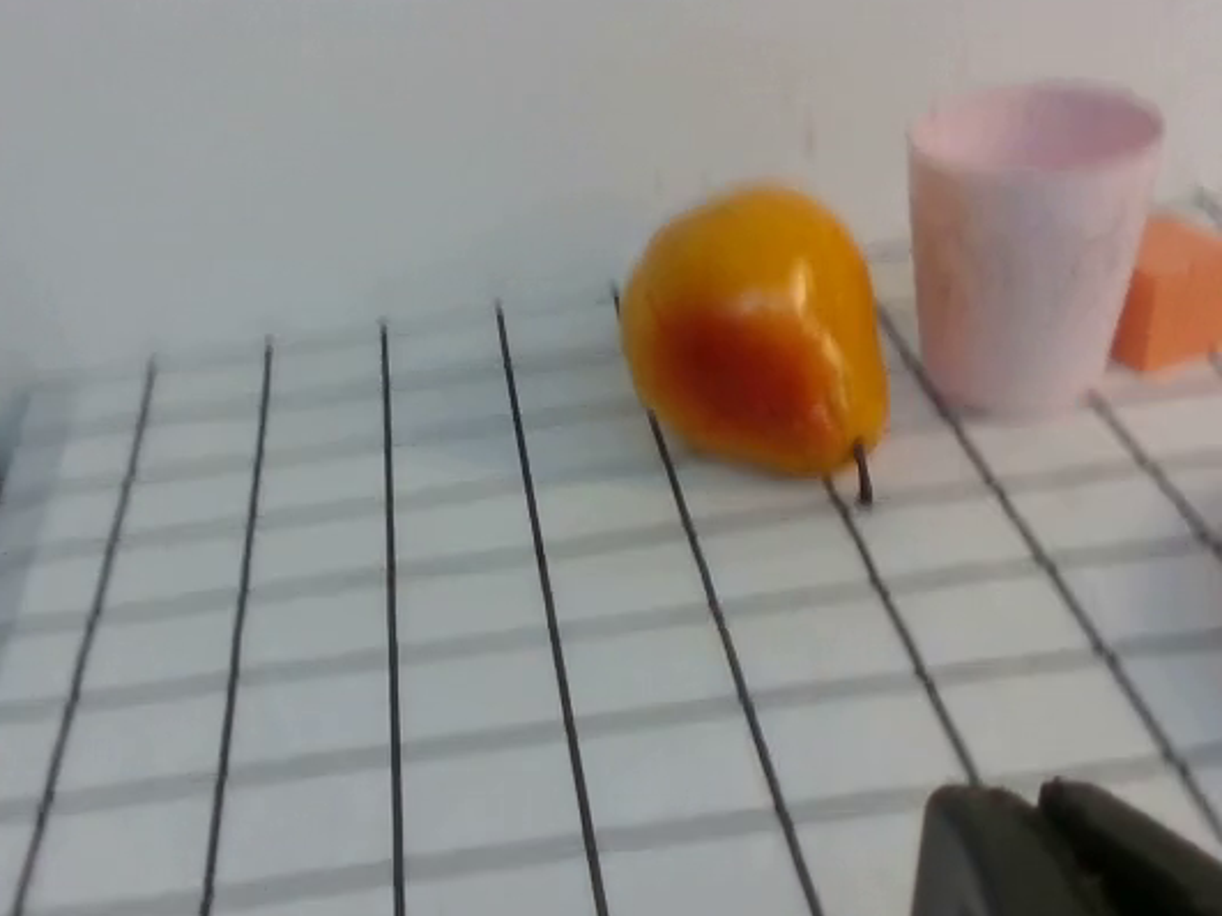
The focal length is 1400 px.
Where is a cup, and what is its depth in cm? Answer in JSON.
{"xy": [1029, 173], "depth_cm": 42.8}
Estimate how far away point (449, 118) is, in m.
0.568
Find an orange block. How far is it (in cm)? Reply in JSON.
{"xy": [1172, 304], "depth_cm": 49.0}
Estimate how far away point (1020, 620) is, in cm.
41.2
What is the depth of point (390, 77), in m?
0.556
